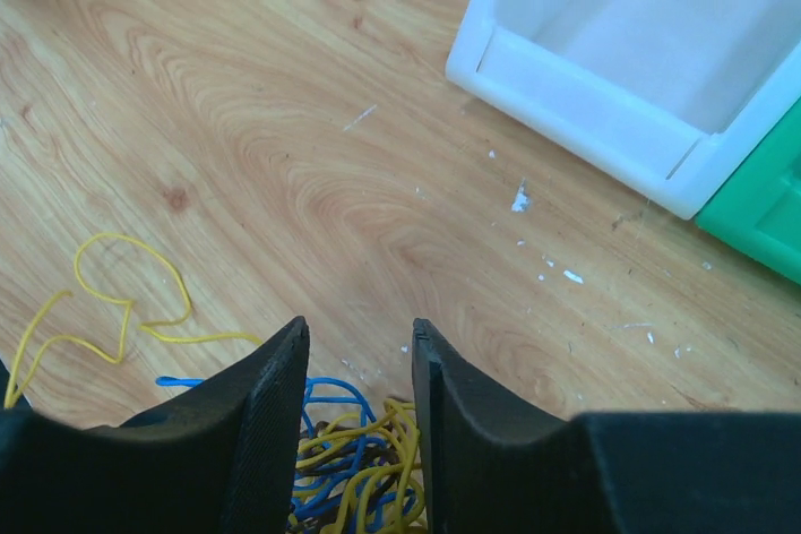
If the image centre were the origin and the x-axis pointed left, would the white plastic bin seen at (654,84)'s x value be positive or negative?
negative
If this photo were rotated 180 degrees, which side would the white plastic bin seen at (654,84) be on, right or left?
left
